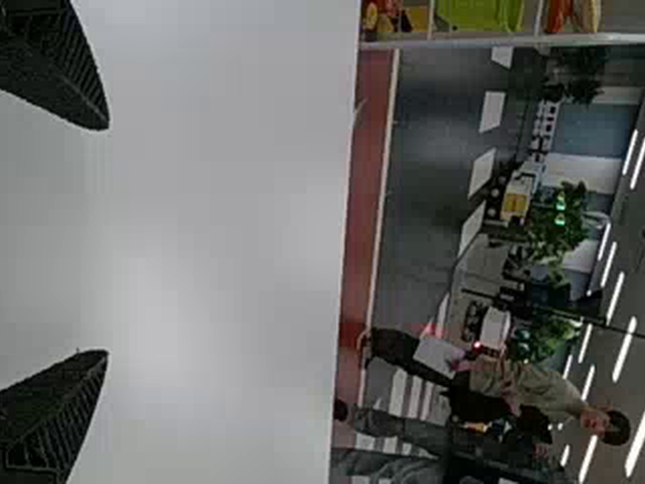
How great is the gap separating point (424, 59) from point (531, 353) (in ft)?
21.144

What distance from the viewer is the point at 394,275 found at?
3.884 metres

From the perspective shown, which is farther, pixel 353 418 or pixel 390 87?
pixel 353 418

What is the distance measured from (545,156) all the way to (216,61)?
8.628 m

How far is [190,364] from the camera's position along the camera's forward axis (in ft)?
1.240

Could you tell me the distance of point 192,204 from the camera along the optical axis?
1.109 feet

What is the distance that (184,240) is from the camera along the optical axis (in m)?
0.339

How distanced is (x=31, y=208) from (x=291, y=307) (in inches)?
13.05

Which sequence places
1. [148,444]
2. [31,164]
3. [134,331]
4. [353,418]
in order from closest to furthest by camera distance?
[31,164] → [134,331] → [148,444] → [353,418]

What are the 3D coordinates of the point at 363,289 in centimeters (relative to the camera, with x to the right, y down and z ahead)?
(30.0, 35.5, 332.6)

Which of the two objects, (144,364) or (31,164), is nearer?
(31,164)

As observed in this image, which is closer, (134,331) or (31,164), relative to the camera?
(31,164)

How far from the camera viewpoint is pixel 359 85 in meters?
2.584

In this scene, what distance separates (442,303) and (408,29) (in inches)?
176.93

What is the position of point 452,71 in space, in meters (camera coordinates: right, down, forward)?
(1.198, -1.589, 4.166)

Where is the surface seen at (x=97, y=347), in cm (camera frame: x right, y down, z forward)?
(-15.4, 7.3, 28.5)

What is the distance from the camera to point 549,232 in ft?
24.120

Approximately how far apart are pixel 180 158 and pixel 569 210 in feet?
26.626

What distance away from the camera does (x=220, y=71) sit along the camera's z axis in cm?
33.5

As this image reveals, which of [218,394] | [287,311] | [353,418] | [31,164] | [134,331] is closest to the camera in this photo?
[31,164]

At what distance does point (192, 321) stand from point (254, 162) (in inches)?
6.06

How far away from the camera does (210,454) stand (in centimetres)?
43.6

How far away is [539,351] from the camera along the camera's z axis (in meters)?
8.069
